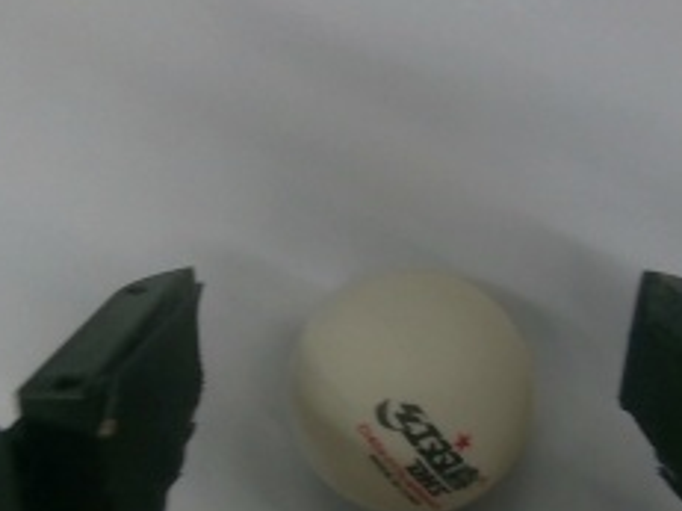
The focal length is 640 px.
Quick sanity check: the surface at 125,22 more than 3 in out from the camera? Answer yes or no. Yes.
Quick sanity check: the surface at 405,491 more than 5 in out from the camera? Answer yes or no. No.
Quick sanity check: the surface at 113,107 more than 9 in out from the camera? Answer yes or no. No.
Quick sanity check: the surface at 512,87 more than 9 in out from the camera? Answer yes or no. No.
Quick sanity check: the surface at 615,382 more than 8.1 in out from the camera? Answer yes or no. No.
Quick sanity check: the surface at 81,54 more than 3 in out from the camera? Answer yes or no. Yes.
